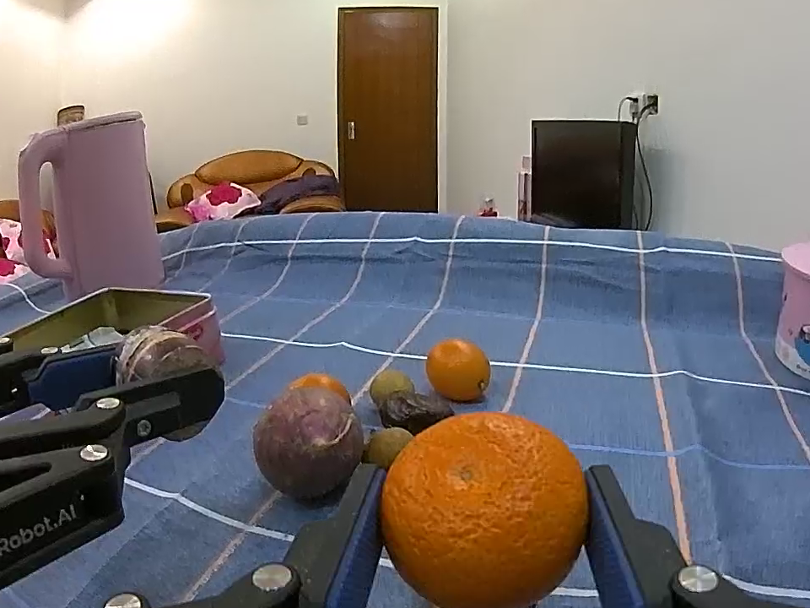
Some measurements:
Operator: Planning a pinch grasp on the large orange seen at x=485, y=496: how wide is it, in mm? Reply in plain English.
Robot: Width-wise, the large orange seen at x=485, y=496 comes in at 43 mm.
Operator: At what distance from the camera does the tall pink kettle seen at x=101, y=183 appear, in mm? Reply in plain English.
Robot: The tall pink kettle seen at x=101, y=183 lies at roughly 444 mm from the camera.
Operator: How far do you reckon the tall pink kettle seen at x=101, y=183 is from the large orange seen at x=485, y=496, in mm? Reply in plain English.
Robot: As the crow flies, the tall pink kettle seen at x=101, y=183 to the large orange seen at x=485, y=496 is 584 mm.
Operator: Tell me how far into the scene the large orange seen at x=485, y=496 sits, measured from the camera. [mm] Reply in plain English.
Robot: The large orange seen at x=485, y=496 is at a depth of 97 mm.
